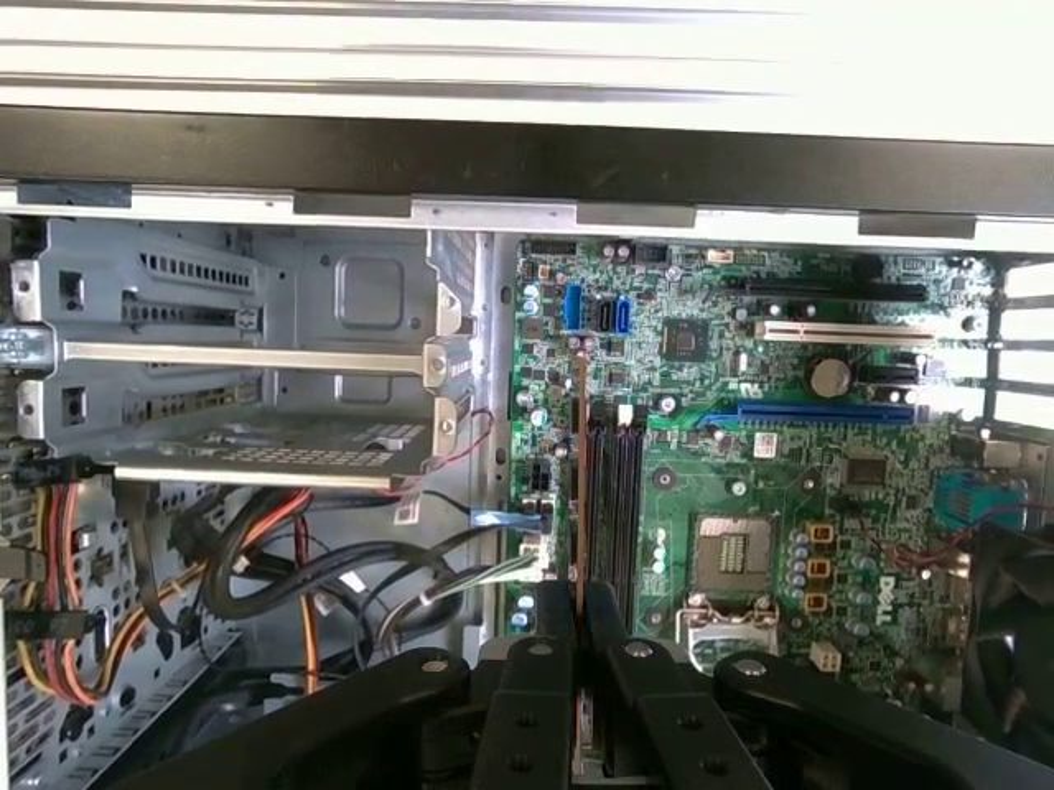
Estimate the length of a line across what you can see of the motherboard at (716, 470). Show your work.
Actual span: about 23.7 cm
Edges: (512, 459), (1013, 486)
Span in pixels = sqrt((1013 - 512)^2 + (486 - 459)^2) = 502 px
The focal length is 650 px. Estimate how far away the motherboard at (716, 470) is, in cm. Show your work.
Distance = focal length * actual span / span in pixels = 650 * 23.7 / 502 = 30.7 cm
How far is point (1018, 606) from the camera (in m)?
0.264
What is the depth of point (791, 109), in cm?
33.0
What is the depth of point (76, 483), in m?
0.201
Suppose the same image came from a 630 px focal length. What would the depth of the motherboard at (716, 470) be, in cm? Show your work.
Distance = focal length * actual span / span in pixels = 630 * 23.7 / 502 = 29.7 cm
